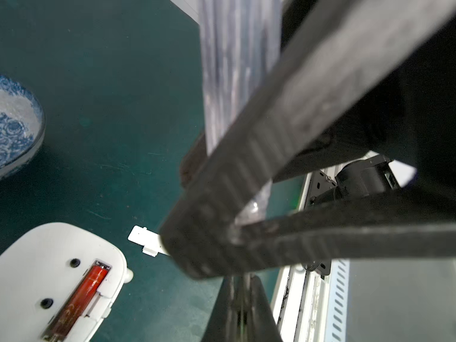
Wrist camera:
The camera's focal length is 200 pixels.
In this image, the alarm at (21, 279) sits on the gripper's left.
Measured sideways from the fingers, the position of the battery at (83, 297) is 13.4cm to the left.
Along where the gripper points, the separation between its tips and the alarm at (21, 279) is 4.3cm.
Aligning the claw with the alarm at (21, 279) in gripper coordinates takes 17.4cm to the left and 5.2cm down.
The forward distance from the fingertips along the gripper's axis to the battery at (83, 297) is 4.4cm.
